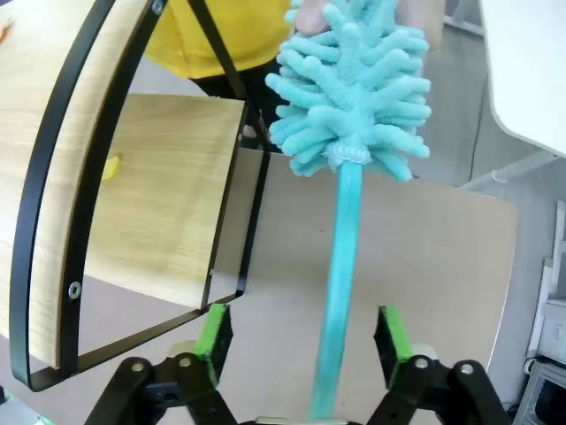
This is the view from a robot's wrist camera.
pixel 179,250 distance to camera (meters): 0.278
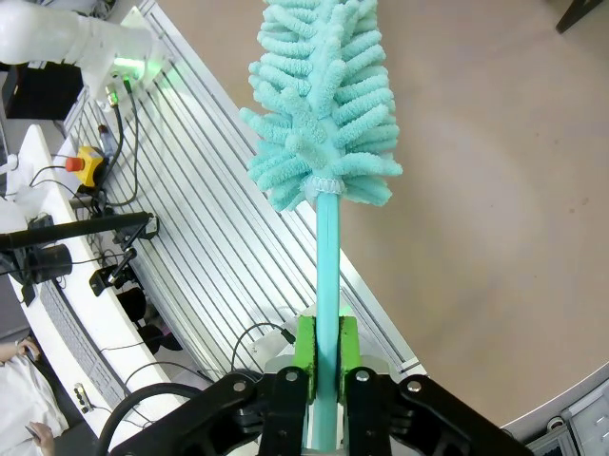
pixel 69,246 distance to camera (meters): 0.706
